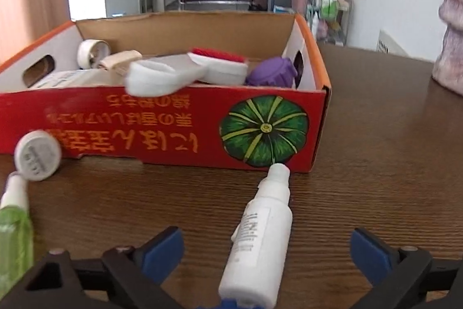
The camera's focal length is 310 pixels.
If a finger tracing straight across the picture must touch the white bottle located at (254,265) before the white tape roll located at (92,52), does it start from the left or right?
right
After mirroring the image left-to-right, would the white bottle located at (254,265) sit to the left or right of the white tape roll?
left
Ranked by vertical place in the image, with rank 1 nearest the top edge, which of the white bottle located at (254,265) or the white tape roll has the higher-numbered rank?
the white bottle
